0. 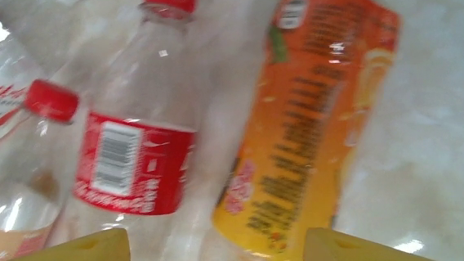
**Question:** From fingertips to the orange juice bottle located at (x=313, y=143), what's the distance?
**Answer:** About 6.6 centimetres

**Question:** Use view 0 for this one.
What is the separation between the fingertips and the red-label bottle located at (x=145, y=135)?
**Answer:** About 7.8 centimetres

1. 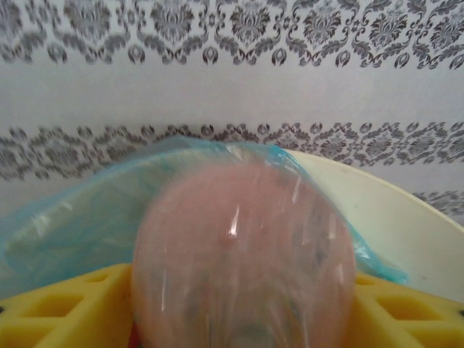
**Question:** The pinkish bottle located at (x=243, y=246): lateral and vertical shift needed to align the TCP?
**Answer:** 0.3 centimetres to the right, 2.2 centimetres up

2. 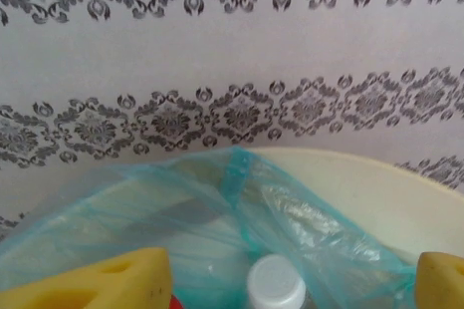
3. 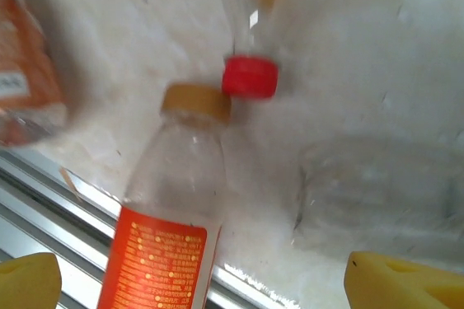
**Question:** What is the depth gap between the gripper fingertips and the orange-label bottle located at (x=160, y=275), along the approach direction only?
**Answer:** About 4.3 centimetres

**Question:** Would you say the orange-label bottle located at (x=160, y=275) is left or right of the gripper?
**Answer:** Left

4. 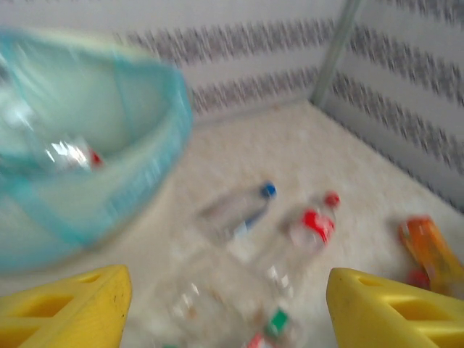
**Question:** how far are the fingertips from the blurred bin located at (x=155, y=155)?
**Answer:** About 14.6 centimetres

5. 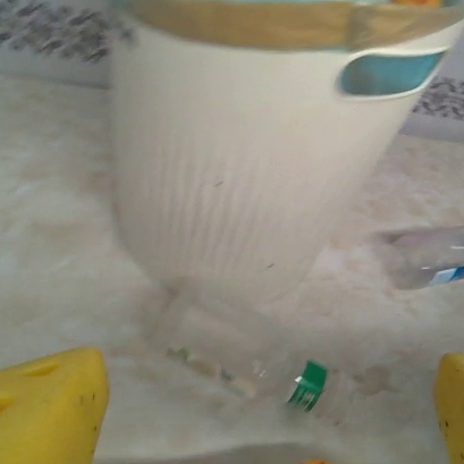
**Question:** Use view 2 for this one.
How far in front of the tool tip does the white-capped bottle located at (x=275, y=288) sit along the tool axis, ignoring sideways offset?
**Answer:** About 8.0 centimetres

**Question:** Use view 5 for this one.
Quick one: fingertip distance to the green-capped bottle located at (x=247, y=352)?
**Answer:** About 30.9 centimetres

